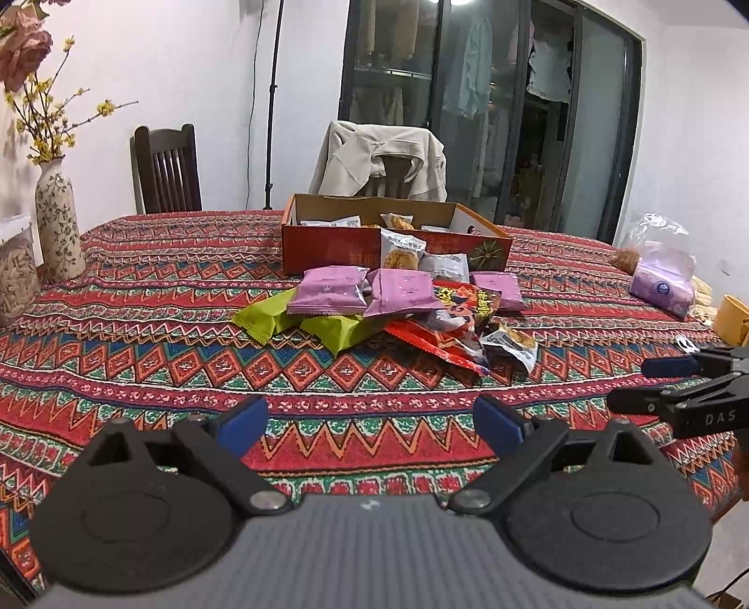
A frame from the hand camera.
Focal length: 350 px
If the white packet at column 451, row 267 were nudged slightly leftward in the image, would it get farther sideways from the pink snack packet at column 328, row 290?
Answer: No.
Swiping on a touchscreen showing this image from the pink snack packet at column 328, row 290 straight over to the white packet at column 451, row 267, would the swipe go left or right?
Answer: Right.
